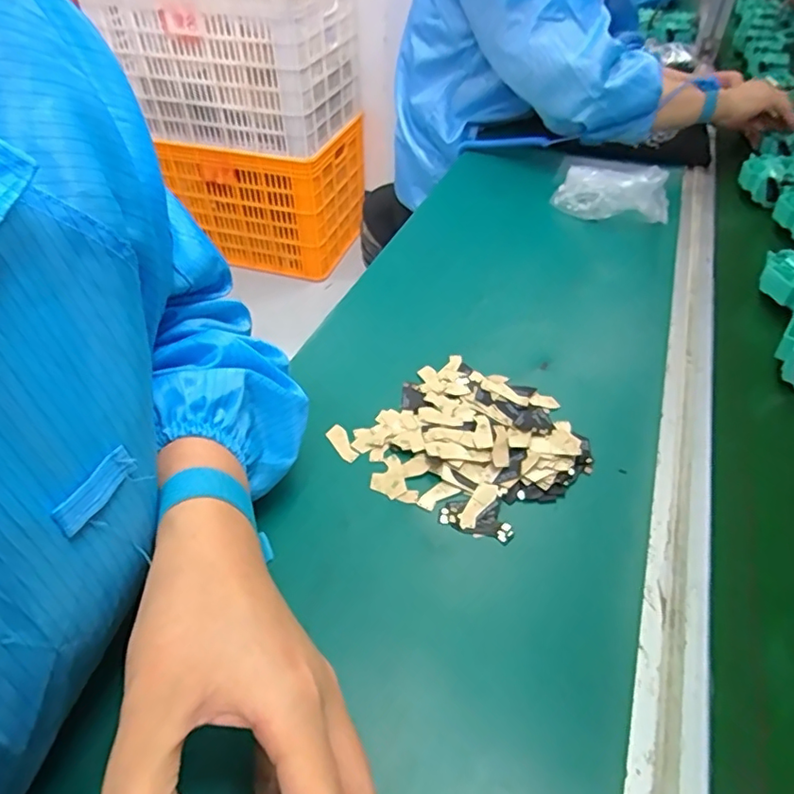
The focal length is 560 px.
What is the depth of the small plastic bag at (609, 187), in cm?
65.2
